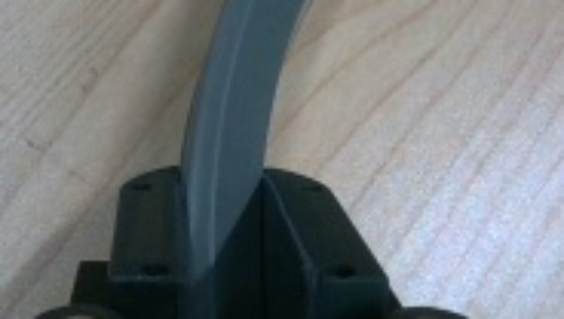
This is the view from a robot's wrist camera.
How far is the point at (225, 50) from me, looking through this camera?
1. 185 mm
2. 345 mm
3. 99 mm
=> 3
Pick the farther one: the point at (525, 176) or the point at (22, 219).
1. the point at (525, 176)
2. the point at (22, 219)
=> 1
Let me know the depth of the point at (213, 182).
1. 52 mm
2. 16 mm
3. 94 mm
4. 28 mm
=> 3
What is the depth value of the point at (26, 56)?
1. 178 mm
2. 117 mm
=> 2
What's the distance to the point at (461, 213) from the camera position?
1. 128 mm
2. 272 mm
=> 1
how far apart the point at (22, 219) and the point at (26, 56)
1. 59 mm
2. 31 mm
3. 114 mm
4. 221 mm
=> 2
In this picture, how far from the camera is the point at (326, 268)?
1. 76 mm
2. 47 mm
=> 1
